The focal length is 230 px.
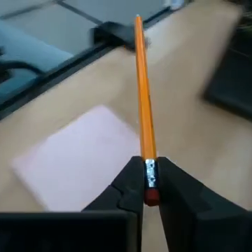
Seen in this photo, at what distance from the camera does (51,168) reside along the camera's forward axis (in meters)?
0.14

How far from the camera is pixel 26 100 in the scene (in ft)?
0.58

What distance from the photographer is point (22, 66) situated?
176mm

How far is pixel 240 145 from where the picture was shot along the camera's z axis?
0.568 feet

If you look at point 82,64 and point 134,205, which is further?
point 82,64

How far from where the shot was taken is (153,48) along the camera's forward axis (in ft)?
0.81

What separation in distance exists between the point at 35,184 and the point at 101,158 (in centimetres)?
4.2

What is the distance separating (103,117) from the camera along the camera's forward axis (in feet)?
0.56

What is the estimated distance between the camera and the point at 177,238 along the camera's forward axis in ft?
0.23

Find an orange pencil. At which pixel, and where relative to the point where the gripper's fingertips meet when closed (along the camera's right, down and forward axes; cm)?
(143, 98), offset (-0.1, -3.5, 2.1)

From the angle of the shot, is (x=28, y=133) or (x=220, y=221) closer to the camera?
(x=220, y=221)

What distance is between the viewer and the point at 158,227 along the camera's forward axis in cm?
12.7

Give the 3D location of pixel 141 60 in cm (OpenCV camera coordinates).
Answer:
(1.0, -4.4, 15.3)

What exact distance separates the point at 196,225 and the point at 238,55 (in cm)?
23.0

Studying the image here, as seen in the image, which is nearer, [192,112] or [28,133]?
[28,133]

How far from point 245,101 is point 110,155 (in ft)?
0.41

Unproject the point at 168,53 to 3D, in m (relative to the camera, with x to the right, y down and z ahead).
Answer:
(0.046, -0.079, 0.245)

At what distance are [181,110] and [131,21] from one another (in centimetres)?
15.2
